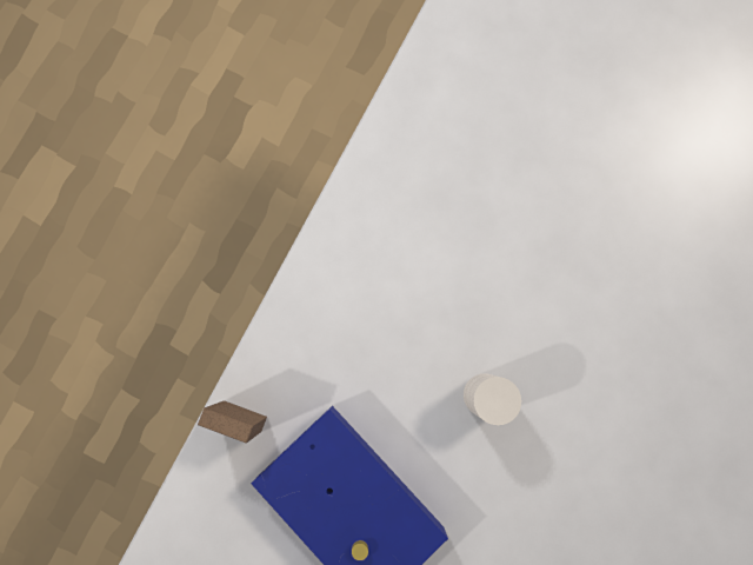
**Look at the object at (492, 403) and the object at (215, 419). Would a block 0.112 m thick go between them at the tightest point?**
yes

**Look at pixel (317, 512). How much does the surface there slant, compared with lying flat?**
0 deg

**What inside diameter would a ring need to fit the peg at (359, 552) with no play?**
0.013 m

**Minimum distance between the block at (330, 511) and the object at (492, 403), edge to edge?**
0.083 m

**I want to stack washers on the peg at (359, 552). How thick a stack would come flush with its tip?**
0.008 m

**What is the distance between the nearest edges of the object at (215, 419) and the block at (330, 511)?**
0.025 m

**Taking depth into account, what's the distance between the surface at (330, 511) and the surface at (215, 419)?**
0.117 m

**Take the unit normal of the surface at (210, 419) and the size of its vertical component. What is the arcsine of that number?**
90 deg

